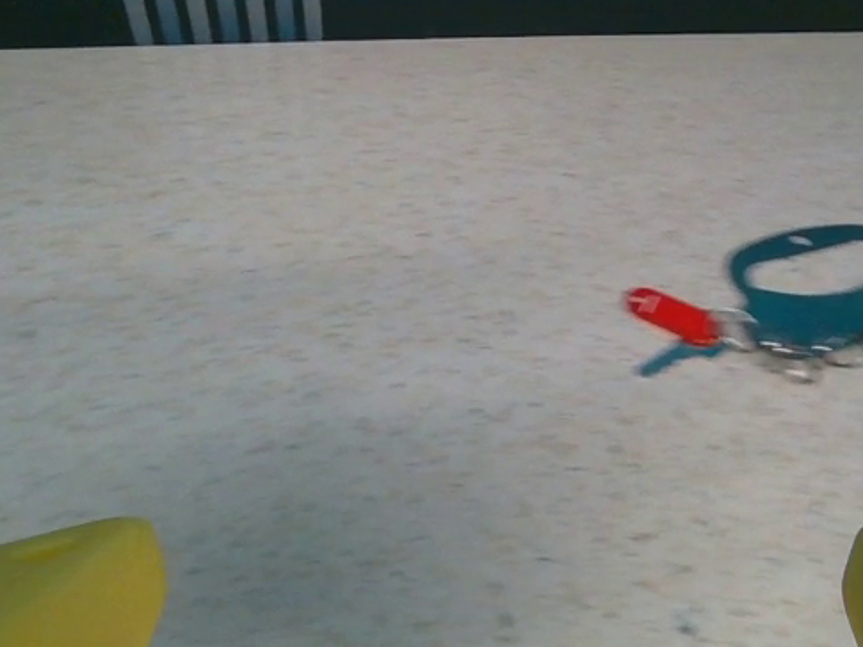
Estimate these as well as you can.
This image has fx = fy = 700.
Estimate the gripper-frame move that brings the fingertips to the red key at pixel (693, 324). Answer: 9.4 cm right, 9.1 cm down and 23.7 cm forward
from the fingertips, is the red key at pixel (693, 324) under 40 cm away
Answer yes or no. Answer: yes
